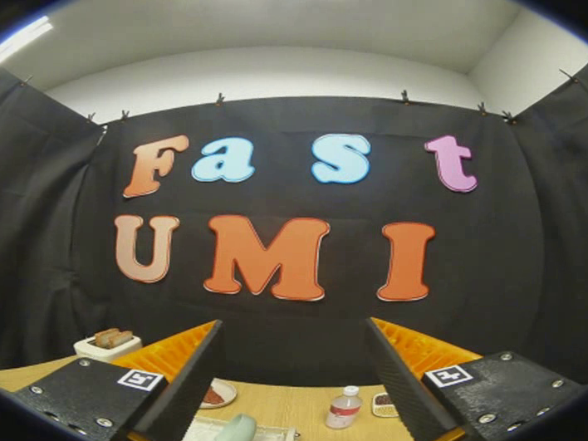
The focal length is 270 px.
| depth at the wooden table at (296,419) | 499mm |
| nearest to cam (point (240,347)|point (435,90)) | Point (240,347) |
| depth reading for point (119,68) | 1232mm |
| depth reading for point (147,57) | 1219mm |
